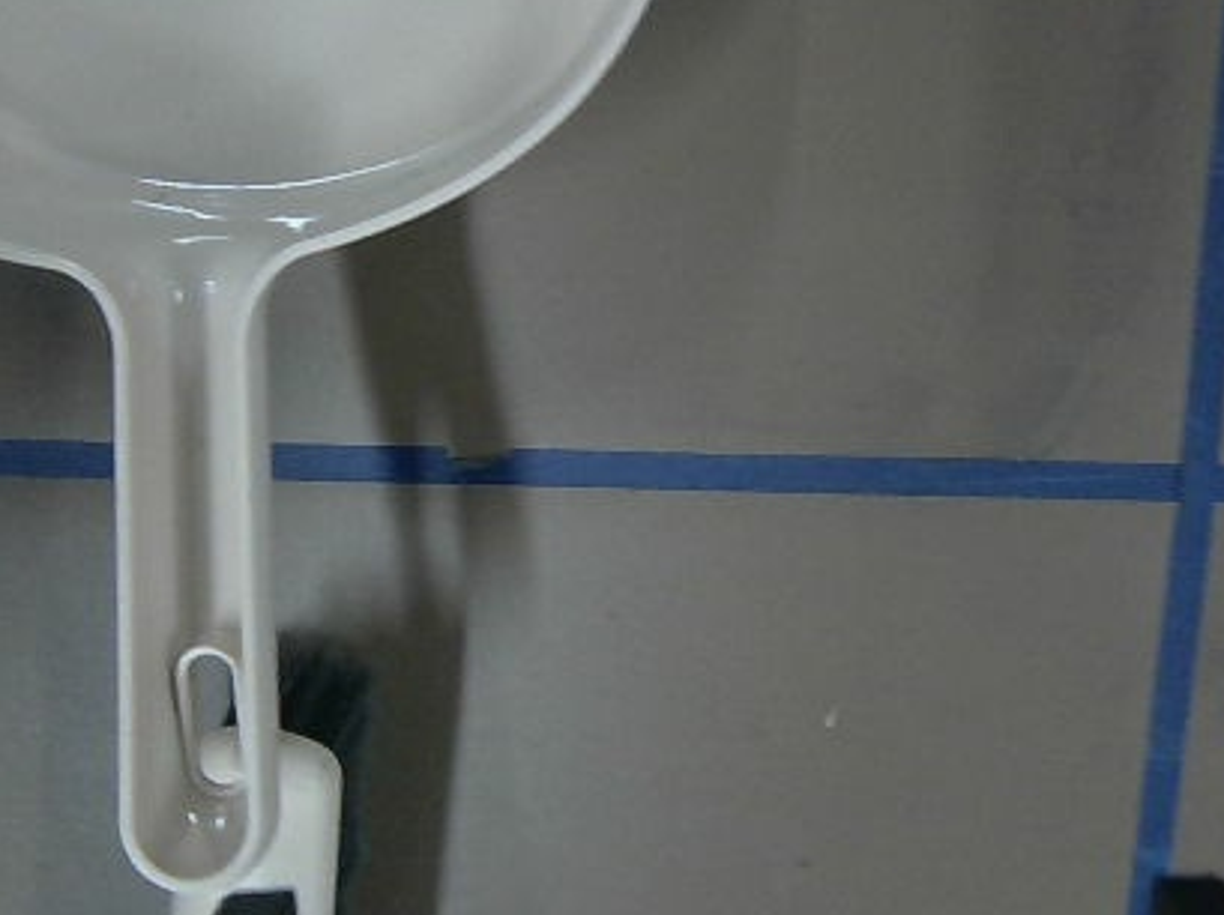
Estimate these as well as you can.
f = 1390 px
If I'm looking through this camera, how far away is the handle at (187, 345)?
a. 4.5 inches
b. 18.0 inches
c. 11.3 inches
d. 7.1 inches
c.
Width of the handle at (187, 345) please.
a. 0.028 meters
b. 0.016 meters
a.
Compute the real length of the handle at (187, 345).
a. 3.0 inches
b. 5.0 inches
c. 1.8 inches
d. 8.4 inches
b.
